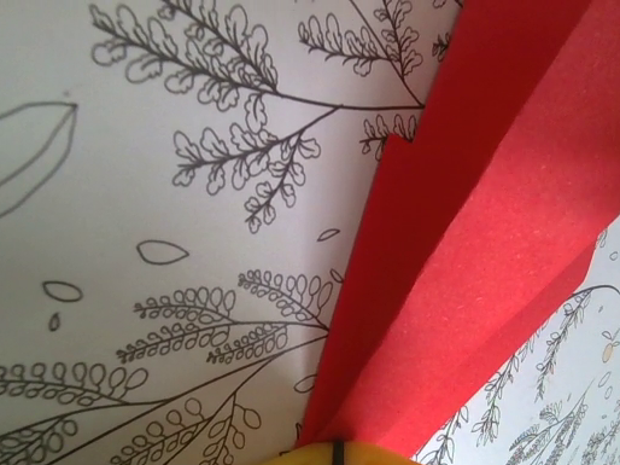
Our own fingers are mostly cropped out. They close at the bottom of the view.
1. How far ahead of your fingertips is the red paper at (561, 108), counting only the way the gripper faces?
1.0 cm
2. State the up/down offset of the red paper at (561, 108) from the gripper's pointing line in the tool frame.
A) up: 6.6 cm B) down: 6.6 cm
A
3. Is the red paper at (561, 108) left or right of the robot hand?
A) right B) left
A
